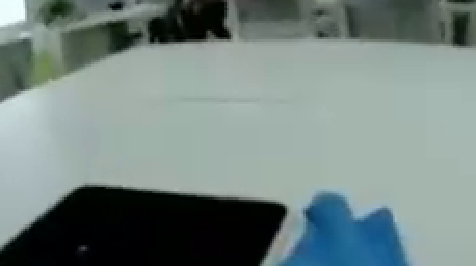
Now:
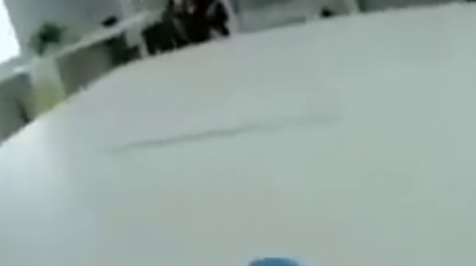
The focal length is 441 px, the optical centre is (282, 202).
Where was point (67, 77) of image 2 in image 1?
[68, 52]
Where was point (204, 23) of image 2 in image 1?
[203, 25]
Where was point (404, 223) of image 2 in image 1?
[336, 149]
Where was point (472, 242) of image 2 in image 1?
[372, 160]
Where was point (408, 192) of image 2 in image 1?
[343, 138]
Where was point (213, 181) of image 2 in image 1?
[224, 122]
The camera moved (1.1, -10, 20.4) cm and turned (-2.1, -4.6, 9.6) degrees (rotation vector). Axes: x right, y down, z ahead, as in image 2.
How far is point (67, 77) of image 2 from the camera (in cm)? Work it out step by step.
Match in image 1: (68, 52)
Lens distortion: too large to triangulate
Depth by eye ≈ 346.7 cm
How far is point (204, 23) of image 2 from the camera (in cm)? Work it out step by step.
Match in image 1: (203, 25)
Lens distortion: too large to triangulate
Depth by eye ≈ 383.1 cm
